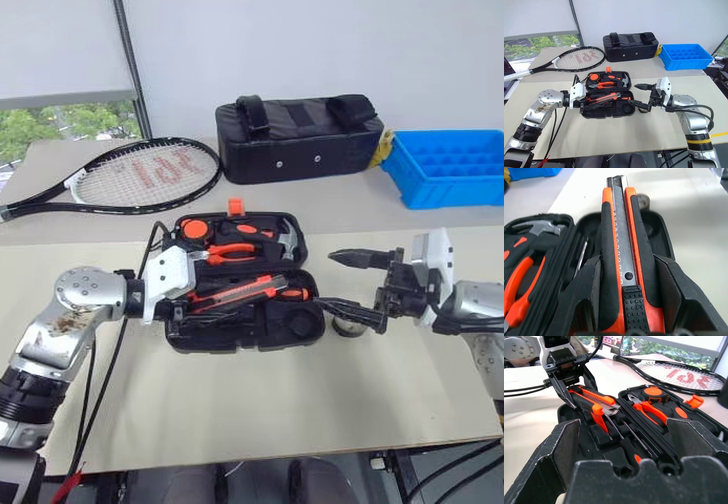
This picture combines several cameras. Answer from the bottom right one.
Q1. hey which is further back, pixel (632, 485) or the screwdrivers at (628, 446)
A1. The screwdrivers at (628, 446).

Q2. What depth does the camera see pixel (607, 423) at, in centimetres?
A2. 27.3 centimetres.

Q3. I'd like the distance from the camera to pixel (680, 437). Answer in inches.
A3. 3.3 inches.

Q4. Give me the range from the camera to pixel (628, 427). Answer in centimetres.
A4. 26.5 centimetres.

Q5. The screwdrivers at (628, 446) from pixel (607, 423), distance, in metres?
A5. 0.070 metres.

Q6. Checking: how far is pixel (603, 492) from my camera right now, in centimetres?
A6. 3.9 centimetres.

